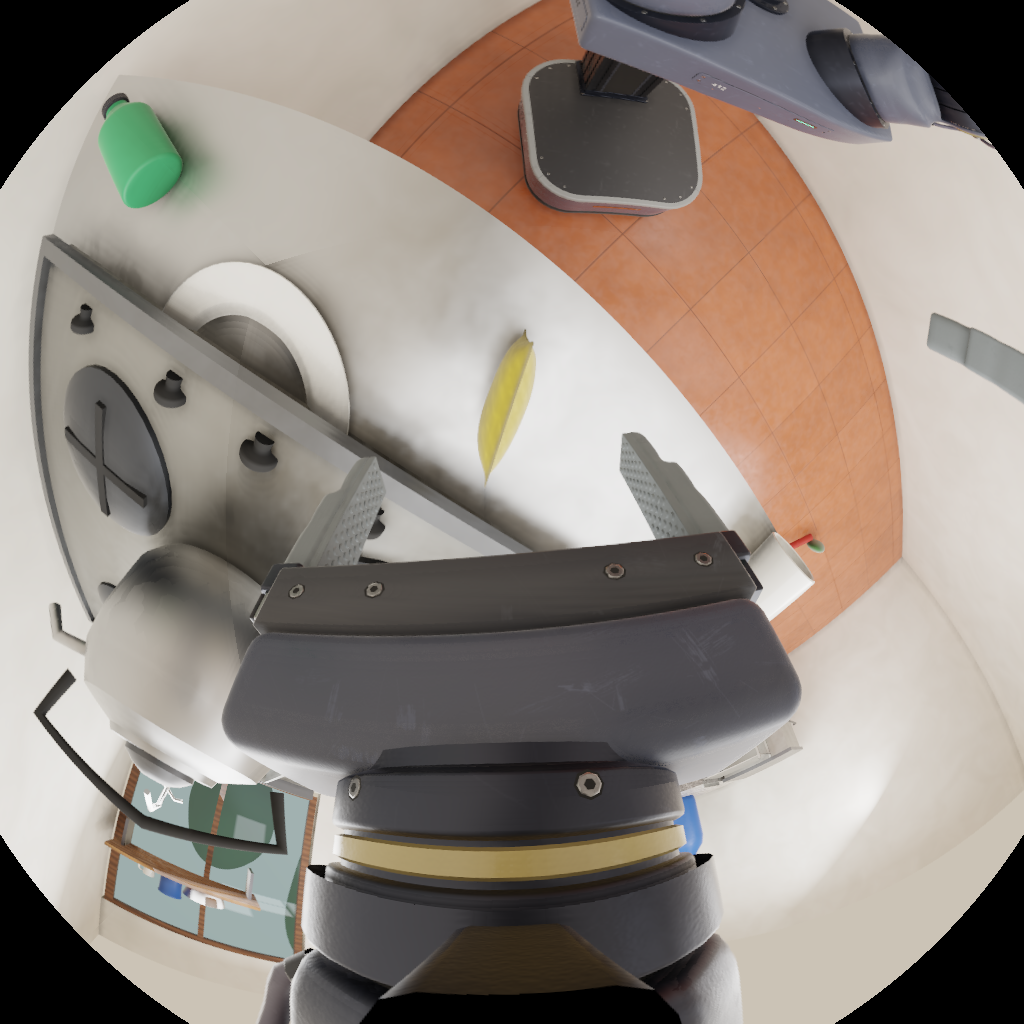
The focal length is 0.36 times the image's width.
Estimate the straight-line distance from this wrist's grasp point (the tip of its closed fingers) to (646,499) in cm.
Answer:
6.7

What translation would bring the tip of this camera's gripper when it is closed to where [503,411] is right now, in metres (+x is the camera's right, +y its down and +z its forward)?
(0.000, -0.045, 0.078)

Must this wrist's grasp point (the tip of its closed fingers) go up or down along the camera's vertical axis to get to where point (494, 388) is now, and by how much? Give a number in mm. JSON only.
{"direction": "up", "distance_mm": 63}

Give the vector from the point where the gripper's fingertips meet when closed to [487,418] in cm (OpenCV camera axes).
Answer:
(-1.2, -4.4, 9.1)

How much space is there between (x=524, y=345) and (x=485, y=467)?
0.09 m

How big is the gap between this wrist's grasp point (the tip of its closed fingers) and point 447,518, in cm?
15.5

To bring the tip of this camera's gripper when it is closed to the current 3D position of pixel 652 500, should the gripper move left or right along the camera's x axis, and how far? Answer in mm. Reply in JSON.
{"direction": "right", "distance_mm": 56}

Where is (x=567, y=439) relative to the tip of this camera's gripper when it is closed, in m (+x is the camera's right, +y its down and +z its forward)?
(0.055, -0.042, 0.157)

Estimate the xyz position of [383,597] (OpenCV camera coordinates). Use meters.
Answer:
(-0.027, 0.018, 0.071)

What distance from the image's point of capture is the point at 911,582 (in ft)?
6.12

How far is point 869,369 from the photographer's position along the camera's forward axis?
110.5 centimetres

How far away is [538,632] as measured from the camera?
62mm

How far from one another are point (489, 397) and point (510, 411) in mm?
29

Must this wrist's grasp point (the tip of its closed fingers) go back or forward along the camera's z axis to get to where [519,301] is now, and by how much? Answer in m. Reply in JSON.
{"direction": "forward", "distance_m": 0.085}

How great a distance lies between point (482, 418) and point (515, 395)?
0.04 meters

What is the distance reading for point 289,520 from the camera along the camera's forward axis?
319mm

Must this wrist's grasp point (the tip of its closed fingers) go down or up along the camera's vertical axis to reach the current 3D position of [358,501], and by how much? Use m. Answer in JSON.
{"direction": "down", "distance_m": 0.018}

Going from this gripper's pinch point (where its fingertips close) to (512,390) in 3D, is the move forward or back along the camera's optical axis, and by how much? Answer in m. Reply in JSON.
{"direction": "forward", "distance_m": 0.068}

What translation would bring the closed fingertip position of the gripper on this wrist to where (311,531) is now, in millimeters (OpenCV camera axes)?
(-63, 29, -49)

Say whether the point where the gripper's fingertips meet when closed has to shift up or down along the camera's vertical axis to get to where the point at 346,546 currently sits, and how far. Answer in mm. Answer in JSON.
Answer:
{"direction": "down", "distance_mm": 35}
